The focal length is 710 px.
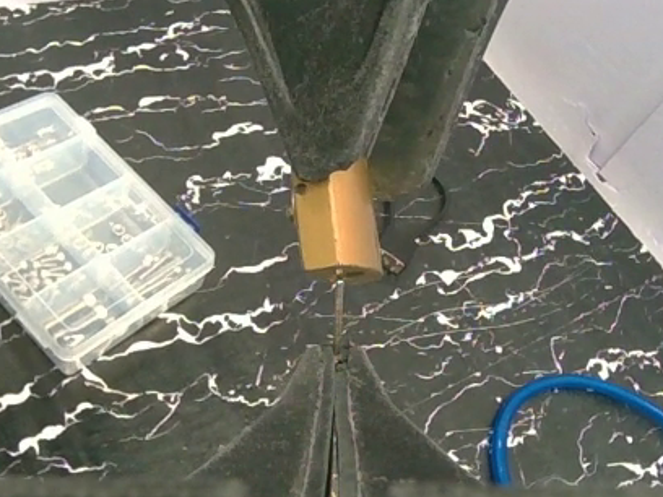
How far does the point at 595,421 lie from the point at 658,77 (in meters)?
0.362

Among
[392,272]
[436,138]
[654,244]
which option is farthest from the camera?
[654,244]

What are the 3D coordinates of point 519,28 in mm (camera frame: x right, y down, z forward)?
(225, -263, 844)

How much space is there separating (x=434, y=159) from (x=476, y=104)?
690mm

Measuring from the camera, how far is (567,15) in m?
0.785

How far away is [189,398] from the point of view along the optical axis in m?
0.503

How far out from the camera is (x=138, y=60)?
26.98 inches

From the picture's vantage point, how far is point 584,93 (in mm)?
797

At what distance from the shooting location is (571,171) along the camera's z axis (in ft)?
2.597

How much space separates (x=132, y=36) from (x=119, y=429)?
40.5cm

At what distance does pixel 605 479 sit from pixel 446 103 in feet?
1.687

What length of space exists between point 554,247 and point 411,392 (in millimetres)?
249

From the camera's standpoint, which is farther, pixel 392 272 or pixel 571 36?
pixel 571 36

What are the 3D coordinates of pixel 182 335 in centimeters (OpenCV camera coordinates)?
(-11.1, 6.6, 53.1)

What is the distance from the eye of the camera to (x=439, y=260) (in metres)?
0.652

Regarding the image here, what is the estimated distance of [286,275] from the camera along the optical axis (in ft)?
1.943

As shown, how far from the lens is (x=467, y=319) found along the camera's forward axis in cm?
62.2

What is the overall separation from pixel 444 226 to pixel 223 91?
252 millimetres

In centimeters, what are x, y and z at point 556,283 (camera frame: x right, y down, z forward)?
(22.0, 3.4, 68.2)

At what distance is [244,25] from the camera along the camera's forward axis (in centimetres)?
12.5

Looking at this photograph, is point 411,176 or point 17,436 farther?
point 17,436

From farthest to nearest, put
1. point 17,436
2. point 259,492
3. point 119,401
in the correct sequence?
point 119,401
point 17,436
point 259,492

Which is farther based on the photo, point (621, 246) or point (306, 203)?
point (621, 246)
